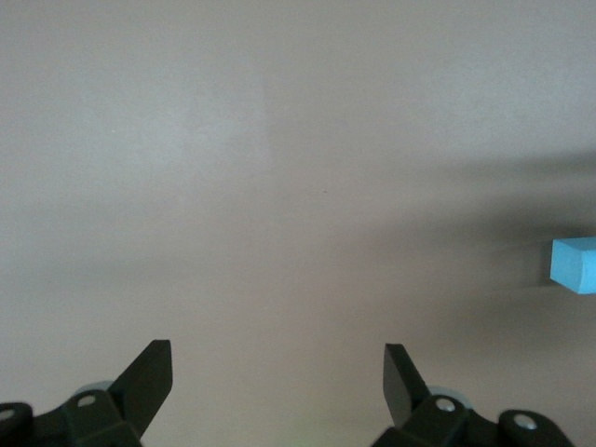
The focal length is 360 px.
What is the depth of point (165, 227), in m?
0.549
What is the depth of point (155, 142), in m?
0.522
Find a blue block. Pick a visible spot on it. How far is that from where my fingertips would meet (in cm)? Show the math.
Where the fingertips would meet: at (278, 363), depth ≈ 16.4 cm
Blue block: at (574, 255), depth ≈ 48.5 cm
Ahead = object depth - fingertip depth = 48.5 - 16.4 = 32.1 cm
Right of the fingertips ≈ 38.1 cm
Down from the fingertips ≈ -2.4 cm
Straight-line distance = √(ahead² + right² + down²) = √(32.1² + 38.1² + (-2.4)²) = 49.9 cm
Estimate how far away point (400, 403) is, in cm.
12.7
